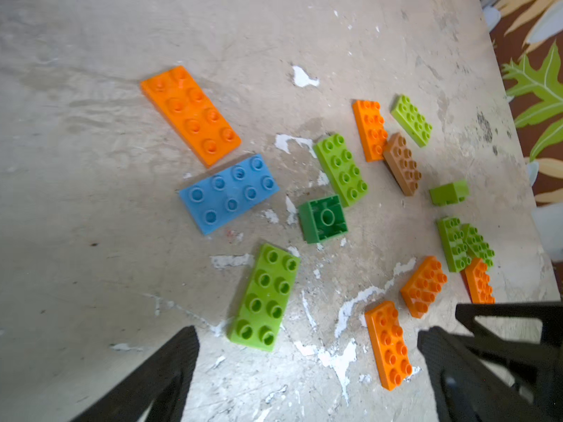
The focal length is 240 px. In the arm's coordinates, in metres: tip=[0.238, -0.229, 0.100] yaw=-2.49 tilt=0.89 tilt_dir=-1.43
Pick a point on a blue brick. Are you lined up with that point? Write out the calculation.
Blue brick: pixel (230, 193)
Spot straight below the gripper: (255, 316)
Offset right in the image ≈ -0.023 m
Offset up in the image ≈ 0.078 m
Image right, in the arm's axes = (cos(yaw), sin(yaw)) = (cos(-2.49), sin(-2.49)) = (-0.795, -0.606)
Image up, in the arm's axes = (-sin(yaw), cos(yaw)) = (0.606, -0.795)
Move = offset right × image right + offset up × image up = -0.023 × (-0.795, -0.606) + 0.078 × (0.606, -0.795) = (0.066, -0.048) m
Goal = tip + move = (0.238, -0.229) + (0.066, -0.048) = (0.304, -0.277) m
Length of the move = √(0.066² + (-0.048)²) = 0.082 m
Lined up (within 0.02 m)? 0.082 ≥ 0.02, so no
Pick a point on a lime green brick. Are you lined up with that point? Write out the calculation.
Lime green brick: pixel (264, 297)
Spot straight below the gripper: (255, 316)
Offset right in the image ≈ 0.006 m
Offset up in the image ≈ 0.012 m
Image right, in the arm's axes = (cos(yaw), sin(yaw)) = (cos(-2.49), sin(-2.49)) = (-0.795, -0.606)
Image up, in the arm's axes = (-sin(yaw), cos(yaw)) = (0.606, -0.795)
Move = offset right × image right + offset up × image up = 0.006 × (-0.795, -0.606) + 0.012 × (0.606, -0.795) = (0.003, -0.013) m
Goal = tip + move = (0.238, -0.229) + (0.003, -0.013) = (0.241, -0.242) m
Length of the move = √(0.003² + (-0.013)²) = 0.013 m
Lined up (within 0.02 m)? 0.013 < 0.02, so yes
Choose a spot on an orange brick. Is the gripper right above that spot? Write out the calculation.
Orange brick: pixel (388, 345)
Spot straight below the gripper: (255, 316)
Offset right in the image ≈ 0.126 m
Offset up in the image ≈ -0.032 m
Image right, in the arm's axes = (cos(yaw), sin(yaw)) = (cos(-2.49), sin(-2.49)) = (-0.795, -0.606)
Image up, in the arm's axes = (-sin(yaw), cos(yaw)) = (0.606, -0.795)
Move = offset right × image right + offset up × image up = 0.126 × (-0.795, -0.606) + (-0.032) × (0.606, -0.795) = (-0.120, -0.051) m
Goal = tip + move = (0.238, -0.229) + (-0.120, -0.051) = (0.118, -0.280) m
Length of the move = √((-0.120)² + (-0.051)²) = 0.130 m
Lined up (within 0.02 m)? 0.130 ≥ 0.02, so no
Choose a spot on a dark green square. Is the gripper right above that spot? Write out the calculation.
Dark green square: pixel (323, 219)
Spot straight below the gripper: (255, 316)
Offset right in the image ≈ 0.054 m
Offset up in the image ≈ 0.069 m
Image right, in the arm's axes = (cos(yaw), sin(yaw)) = (cos(-2.49), sin(-2.49)) = (-0.795, -0.606)
Image up, in the arm's axes = (-sin(yaw), cos(yaw)) = (0.606, -0.795)
Move = offset right × image right + offset up × image up = 0.054 × (-0.795, -0.606) + 0.069 × (0.606, -0.795) = (-0.001, -0.088) m
Goal = tip + move = (0.238, -0.229) + (-0.001, -0.088) = (0.237, -0.317) m
Length of the move = √((-0.001)² + (-0.088)²) = 0.088 m
Lined up (within 0.02 m)? 0.088 ≥ 0.02, so no
